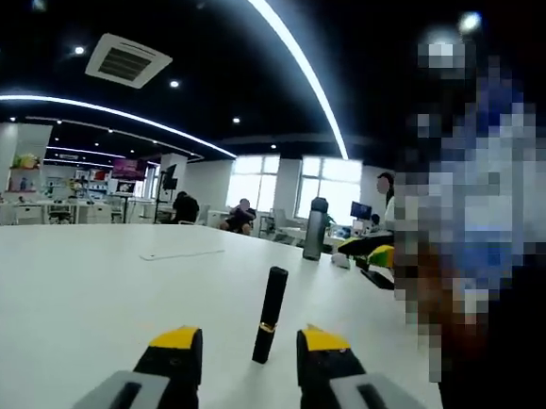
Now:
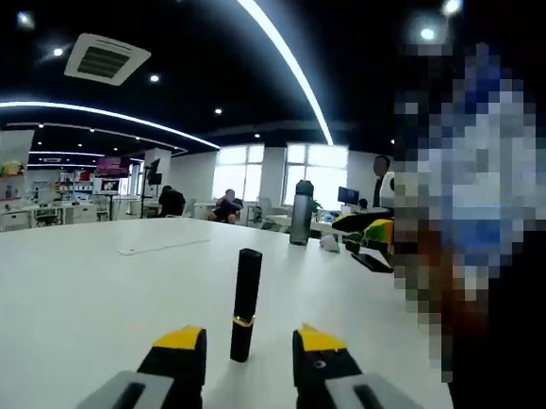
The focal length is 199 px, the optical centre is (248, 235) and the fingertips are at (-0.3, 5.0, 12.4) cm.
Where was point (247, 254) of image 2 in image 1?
[277, 272]
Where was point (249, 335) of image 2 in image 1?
[271, 339]
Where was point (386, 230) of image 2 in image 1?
[388, 257]
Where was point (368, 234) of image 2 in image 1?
[371, 260]
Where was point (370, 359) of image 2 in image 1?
[375, 365]
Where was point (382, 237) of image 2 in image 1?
[385, 264]
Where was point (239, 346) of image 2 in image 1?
[262, 349]
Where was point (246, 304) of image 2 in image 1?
[272, 313]
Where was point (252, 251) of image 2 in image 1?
[280, 269]
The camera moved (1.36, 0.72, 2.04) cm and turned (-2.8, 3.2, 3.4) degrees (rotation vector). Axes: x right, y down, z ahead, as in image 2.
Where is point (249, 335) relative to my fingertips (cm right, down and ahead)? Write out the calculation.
Match in image 1: (271, 339)
Lens distortion: too large to triangulate
Estimated depth ≈ 14.8 cm
Right of the camera ≈ 0.1 cm
Down from the camera ≈ 8.1 cm
From the fingertips = (right, down, depth) − fingertips = (0.1, 8.1, 14.8) − (-0.3, 5.0, 12.4) = (0.4, 3.1, 2.4) cm
Between the fingers? no
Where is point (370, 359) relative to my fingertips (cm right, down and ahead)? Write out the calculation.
Match in image 1: (375, 365)
Lens distortion: too large to triangulate
Estimated depth ≈ 14.5 cm
Right of the camera ≈ 12.4 cm
Down from the camera ≈ 12.7 cm
From the fingertips = (right, down, depth) − fingertips = (12.4, 12.7, 14.5) − (-0.3, 5.0, 12.4) = (12.7, 7.7, 2.1) cm
Between the fingers? no
